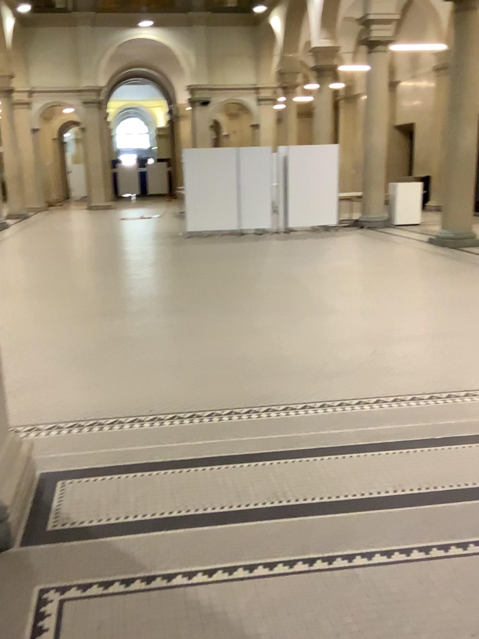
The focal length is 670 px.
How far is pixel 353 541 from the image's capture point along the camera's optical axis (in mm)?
2790

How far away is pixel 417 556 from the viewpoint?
2.68 m

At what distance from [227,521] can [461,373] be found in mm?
2476

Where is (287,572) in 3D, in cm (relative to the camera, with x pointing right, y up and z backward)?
(19, -98, -258)

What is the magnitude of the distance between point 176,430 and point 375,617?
1.94 m

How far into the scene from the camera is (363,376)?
188 inches

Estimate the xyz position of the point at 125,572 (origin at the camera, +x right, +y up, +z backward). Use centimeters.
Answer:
(-45, -99, -259)

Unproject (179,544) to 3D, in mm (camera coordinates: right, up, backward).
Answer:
(-251, -944, -2787)

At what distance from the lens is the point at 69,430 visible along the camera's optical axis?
4009 millimetres

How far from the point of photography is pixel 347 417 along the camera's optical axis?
13.7 ft

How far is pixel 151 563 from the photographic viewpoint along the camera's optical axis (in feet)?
8.70

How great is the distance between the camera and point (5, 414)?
3830mm

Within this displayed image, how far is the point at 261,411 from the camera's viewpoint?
4.30 metres

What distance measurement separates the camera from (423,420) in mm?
4081
